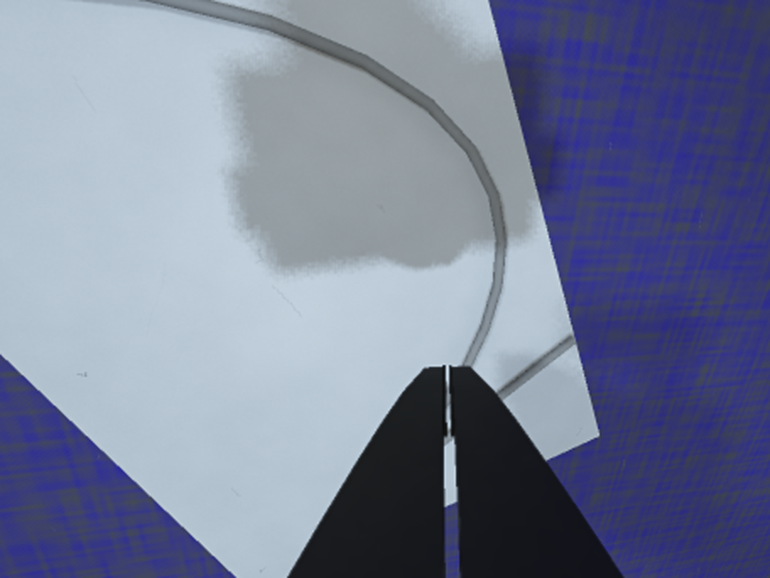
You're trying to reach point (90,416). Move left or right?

left

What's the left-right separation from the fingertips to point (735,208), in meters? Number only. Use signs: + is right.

0.138

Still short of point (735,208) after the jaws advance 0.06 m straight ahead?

Yes.

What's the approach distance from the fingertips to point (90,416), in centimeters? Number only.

3.5

